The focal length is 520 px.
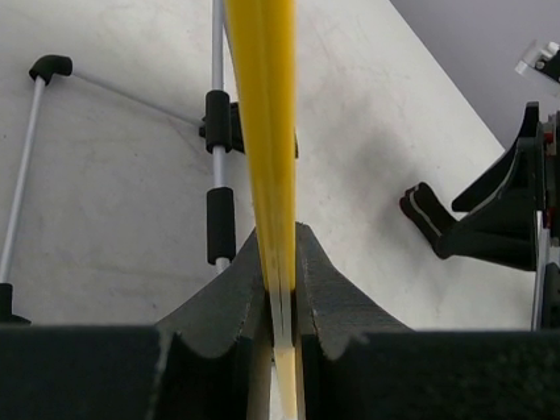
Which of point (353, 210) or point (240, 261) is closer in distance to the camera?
point (240, 261)

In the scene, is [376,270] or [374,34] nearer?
[376,270]

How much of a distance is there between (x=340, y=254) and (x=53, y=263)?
0.684 ft

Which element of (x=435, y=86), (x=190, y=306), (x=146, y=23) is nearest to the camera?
(x=190, y=306)

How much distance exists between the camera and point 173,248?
0.293 metres

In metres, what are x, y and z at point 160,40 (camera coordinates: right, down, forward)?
(-0.086, -0.123, 0.366)

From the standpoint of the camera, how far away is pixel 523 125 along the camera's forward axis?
43.8cm

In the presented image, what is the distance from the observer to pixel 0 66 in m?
0.272

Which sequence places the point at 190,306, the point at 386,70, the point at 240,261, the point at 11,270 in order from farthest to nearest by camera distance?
the point at 386,70 > the point at 11,270 > the point at 240,261 > the point at 190,306

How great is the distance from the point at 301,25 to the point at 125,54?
23.5 centimetres

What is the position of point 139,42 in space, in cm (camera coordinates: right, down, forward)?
(-9.7, -11.5, 35.0)

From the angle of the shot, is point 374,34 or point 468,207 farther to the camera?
point 374,34

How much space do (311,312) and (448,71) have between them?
2.585ft

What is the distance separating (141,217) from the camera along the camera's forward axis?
0.288 meters

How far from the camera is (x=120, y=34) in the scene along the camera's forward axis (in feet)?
1.122

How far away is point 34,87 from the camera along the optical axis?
0.280 m

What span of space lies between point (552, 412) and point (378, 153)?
48.1 cm

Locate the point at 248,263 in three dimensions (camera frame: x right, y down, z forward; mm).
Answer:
(-7, 11, 112)

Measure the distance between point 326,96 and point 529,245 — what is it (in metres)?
0.219

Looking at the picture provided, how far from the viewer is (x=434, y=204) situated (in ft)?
1.589

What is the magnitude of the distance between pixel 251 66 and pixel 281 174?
0.020 metres

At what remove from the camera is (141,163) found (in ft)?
1.000

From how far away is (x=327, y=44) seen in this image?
0.536 meters
